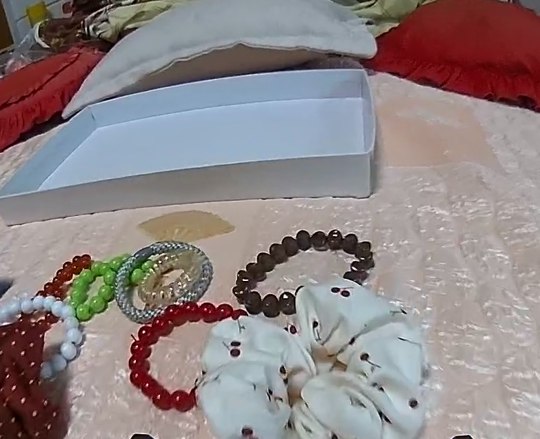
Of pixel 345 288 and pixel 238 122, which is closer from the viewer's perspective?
pixel 345 288

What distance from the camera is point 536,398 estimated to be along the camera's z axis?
149mm

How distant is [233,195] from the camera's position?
0.306 m

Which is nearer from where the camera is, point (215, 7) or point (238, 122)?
point (238, 122)

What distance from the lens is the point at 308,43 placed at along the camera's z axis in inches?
18.37

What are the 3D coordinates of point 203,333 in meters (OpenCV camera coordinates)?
(-0.035, 0.057, 0.210)

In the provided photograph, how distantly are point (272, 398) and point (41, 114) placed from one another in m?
0.579

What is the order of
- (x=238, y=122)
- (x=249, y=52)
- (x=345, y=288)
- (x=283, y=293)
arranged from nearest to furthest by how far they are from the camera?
(x=345, y=288), (x=283, y=293), (x=238, y=122), (x=249, y=52)

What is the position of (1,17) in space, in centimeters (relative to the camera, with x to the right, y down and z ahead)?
(-91.4, -77.3, 115.4)

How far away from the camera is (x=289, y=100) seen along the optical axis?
1.518 ft

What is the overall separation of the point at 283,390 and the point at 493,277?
0.466ft

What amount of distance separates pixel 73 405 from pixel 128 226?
5.96 inches

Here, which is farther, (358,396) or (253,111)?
(253,111)

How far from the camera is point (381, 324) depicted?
16.0 cm

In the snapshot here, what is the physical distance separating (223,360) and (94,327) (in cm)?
11.4

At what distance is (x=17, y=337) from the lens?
18.7 centimetres

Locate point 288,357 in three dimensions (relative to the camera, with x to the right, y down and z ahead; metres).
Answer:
(0.007, 0.052, 0.156)

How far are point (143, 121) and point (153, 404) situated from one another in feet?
1.272

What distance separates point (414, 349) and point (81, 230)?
0.267 m

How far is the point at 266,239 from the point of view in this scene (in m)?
0.266

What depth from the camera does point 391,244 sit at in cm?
24.6

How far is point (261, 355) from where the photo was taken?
0.153m

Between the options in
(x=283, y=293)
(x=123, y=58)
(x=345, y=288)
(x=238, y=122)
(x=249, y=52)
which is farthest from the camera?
(x=123, y=58)
